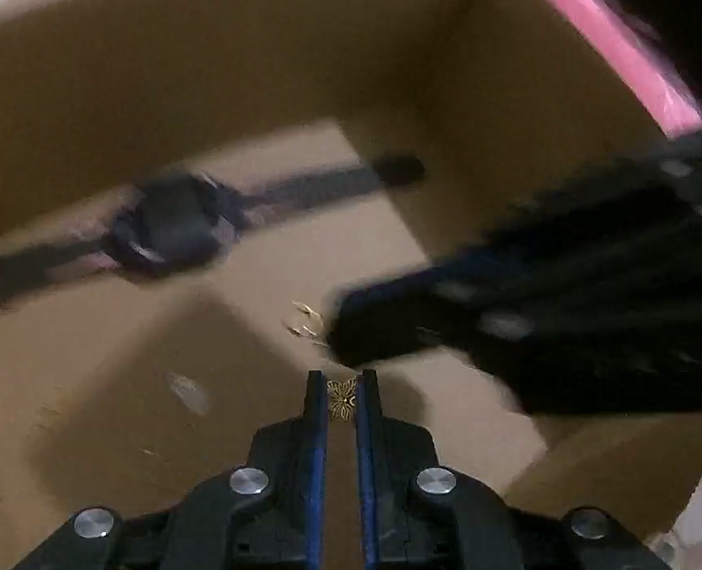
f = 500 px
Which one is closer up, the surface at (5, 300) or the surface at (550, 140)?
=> the surface at (5, 300)
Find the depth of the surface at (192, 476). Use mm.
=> 173 millimetres
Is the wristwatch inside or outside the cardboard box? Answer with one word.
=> Inside
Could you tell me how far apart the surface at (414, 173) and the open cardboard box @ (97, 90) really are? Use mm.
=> 166 millimetres
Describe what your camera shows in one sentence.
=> My black gripper jaws with blue inner edges hold a small gold-coloured, flower-shaped ornament over an open cardboard box containing a dark watch and a few small items, while another black robotic arm reaches in from the right.
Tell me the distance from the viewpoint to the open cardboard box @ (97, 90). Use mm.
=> 153 millimetres
